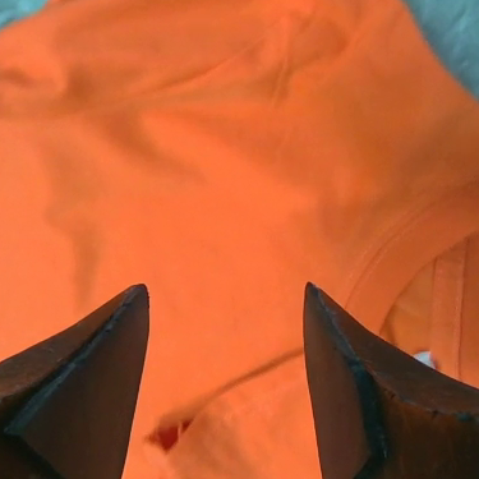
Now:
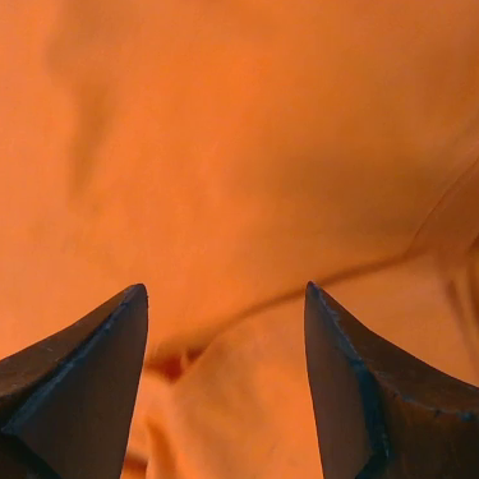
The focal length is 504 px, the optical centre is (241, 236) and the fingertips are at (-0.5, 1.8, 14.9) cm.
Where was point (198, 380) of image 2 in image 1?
[190, 446]
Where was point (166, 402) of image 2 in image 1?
[167, 467]
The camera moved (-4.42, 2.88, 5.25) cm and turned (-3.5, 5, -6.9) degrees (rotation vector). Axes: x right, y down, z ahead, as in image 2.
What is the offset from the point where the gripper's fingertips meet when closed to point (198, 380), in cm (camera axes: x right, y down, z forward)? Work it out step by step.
Same point in image 1: (190, 446)
Lens distortion: small
Corrected for the turn = (190, 446) rotated by (3.5, -5, 6.9) degrees = (124, 403)
Shift in x = 124 - 198 = -74 px
Pixels from centre = 124 - 241 = -117 px
Depth = (focal length * move right - pixels from centre * move ahead) / shift = (504 * (-4.42) - (-117) * 5.25) / (-74) = (-2227.68 - (-614.25)) / (-74) = -1613.43 / (-74) = 21.8 cm
Right of the camera = (x - centre x) * depth / focal length = (198 - 241) * 21.8 / 504 = -1.9 cm
Down from the camera = (y - centre y) * depth / focal length = (380 - 236) * 21.8 / 504 = 6.2 cm
Offset = (right, down, depth) - fingertips = (-1.9, 6.2, 21.8) - (-0.5, 1.8, 14.9) = (-1.4, 4.4, 6.9) cm
Would the fingertips close on that exact spot? no
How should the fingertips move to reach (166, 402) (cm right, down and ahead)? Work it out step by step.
Same point in image 1: (167, 467)
Lens distortion: small
Corrected for the turn = (167, 467) rotated by (3.5, -5, 6.9) degrees = (98, 422)
Shift in x = 98 - 166 = -68 px
Pixels from centre = 98 - 241 = -143 px
Depth = (focal length * move right - pixels from centre * move ahead) / shift = (504 * (-4.42) - (-143) * 5.25) / (-68) = (-2227.68 - (-750.75)) / (-68) = -1476.93 / (-68) = 21.7 cm
Right of the camera = (x - centre x) * depth / focal length = (166 - 241) * 21.7 / 504 = -3.2 cm
Down from the camera = (y - centre y) * depth / focal length = (402 - 236) * 21.7 / 504 = 7.1 cm
Offset = (right, down, depth) - fingertips = (-3.2, 7.1, 21.7) - (-0.5, 1.8, 14.9) = (-2.7, 5.3, 6.8) cm
Would the fingertips close on that exact spot? no
